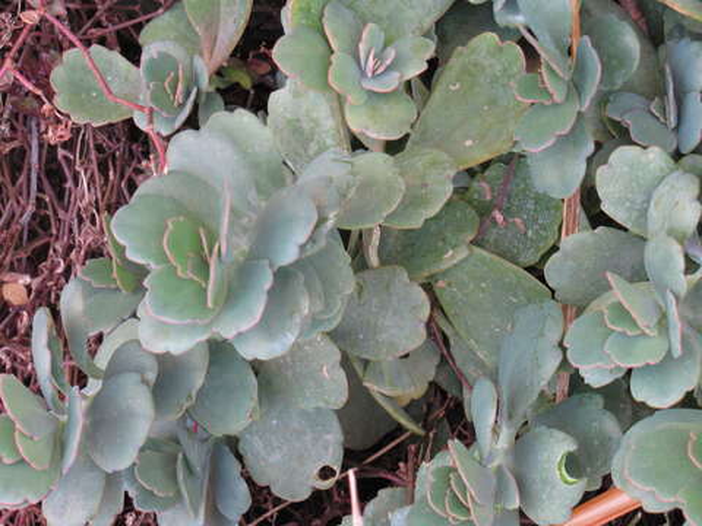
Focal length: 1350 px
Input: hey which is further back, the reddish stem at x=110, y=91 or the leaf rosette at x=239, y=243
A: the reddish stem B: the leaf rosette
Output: A
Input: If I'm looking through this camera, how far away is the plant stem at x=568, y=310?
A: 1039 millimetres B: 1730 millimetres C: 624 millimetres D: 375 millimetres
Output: C
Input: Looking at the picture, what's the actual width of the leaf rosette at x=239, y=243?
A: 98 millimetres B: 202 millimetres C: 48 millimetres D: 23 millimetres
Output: A
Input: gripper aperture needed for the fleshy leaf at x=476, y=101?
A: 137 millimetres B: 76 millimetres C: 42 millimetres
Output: C
